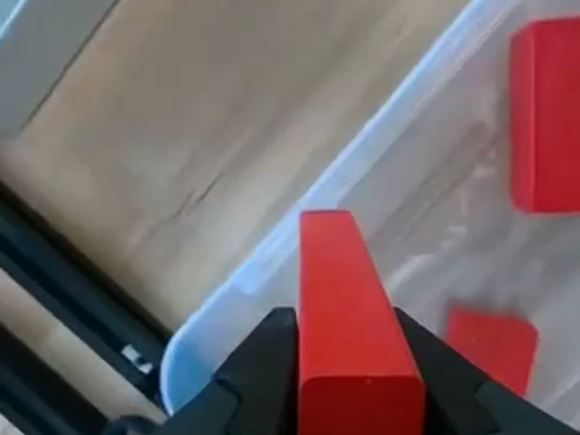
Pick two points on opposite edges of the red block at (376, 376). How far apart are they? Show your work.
True size ≈ 1.5 cm
Edges: (296, 376), (421, 376)
Size in the image = 421 - 296 = 125 px
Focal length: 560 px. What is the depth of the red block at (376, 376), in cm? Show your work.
Depth = focal length * true size / size in the image = 560 * 1.5 / 125 = 6.7 cm
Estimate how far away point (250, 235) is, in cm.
22.4
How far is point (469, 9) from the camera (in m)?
0.20
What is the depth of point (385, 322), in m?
0.08
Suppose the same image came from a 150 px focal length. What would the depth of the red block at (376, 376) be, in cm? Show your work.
Depth = focal length * true size / size in the image = 150 * 1.5 / 125 = 1.8 cm
